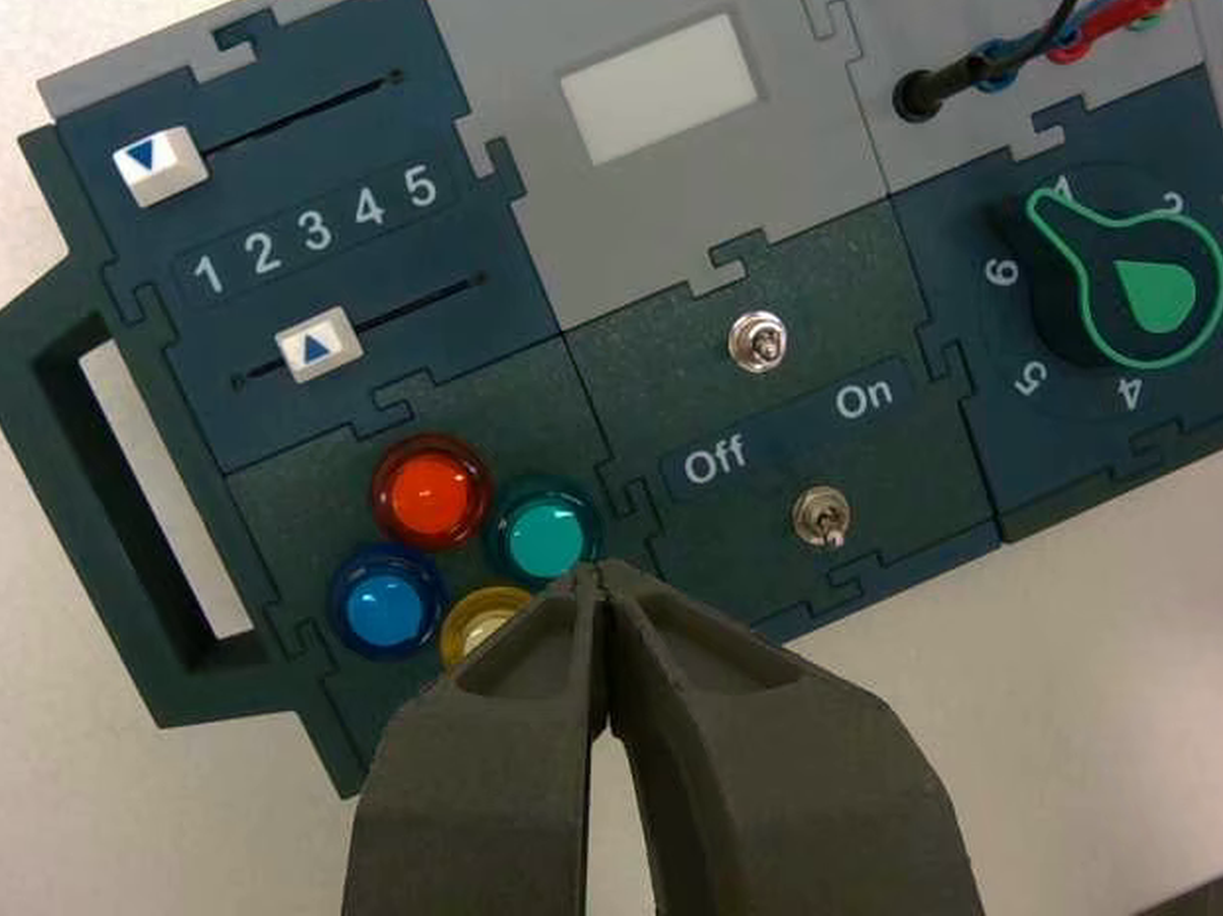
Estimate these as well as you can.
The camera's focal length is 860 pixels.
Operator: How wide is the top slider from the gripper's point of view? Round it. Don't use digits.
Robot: two centimetres
